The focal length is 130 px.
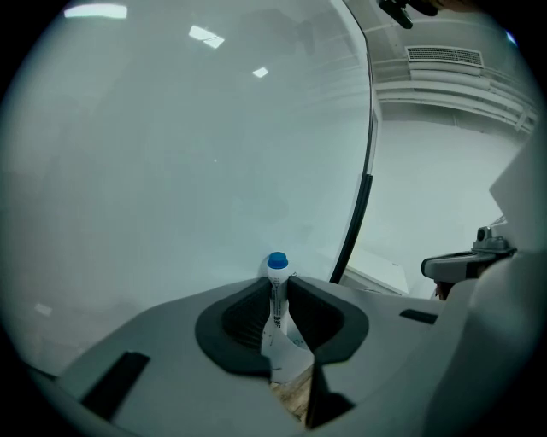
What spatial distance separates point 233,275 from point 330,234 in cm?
14.7

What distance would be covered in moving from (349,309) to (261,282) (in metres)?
0.067

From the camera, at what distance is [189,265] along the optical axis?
6.8cm

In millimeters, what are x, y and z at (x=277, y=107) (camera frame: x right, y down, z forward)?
(2, -78, 75)

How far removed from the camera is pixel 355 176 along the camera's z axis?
0.664ft

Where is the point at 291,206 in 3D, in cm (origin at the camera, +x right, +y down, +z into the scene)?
(1.4, -0.9, 11.2)

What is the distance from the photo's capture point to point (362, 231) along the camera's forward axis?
1.578m

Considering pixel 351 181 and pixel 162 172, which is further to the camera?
pixel 351 181

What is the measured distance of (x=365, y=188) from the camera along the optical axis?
22.9 centimetres

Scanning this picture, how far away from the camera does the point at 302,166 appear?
4.23 inches

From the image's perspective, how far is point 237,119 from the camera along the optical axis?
0.063 metres

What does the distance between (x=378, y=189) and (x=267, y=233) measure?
2018 millimetres

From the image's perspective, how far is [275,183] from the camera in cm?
9.4

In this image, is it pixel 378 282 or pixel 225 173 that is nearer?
pixel 225 173

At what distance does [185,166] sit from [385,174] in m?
2.146

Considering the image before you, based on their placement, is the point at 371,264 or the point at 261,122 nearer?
the point at 261,122

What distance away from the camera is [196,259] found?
70 millimetres

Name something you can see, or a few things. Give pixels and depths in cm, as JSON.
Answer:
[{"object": "marker", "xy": [275, 291], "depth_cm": 9.9}]
